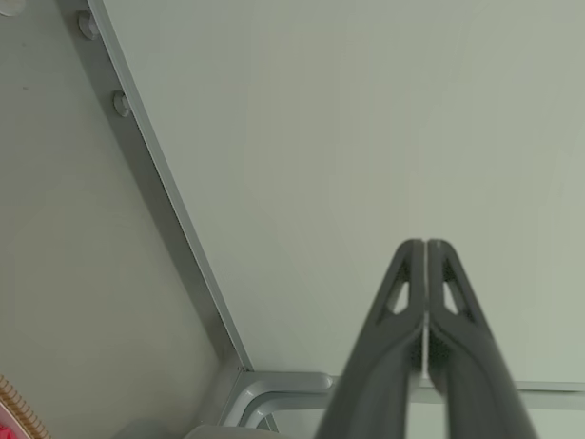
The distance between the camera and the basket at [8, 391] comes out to 419 mm.
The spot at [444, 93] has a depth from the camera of 538 mm.
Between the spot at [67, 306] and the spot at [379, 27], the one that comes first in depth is the spot at [379, 27].
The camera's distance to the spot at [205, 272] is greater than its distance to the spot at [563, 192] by 284 mm.
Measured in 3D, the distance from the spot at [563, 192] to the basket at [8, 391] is 616 mm.
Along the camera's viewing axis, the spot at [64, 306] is 661 mm out.
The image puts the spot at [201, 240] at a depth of 793 mm.
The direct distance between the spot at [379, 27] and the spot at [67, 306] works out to 524 mm.
